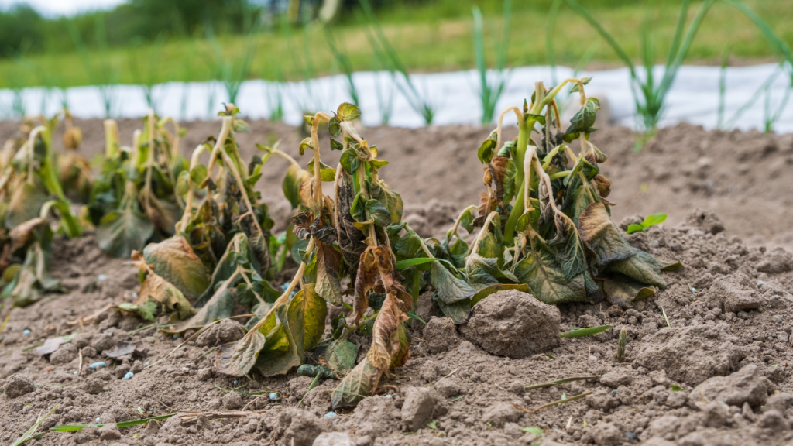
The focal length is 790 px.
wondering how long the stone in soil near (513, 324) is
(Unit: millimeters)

81 millimeters

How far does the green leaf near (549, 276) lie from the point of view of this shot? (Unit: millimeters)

687 millimeters

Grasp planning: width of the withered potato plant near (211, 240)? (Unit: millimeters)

159 millimeters

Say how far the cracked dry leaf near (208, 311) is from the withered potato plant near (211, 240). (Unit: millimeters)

93 millimeters

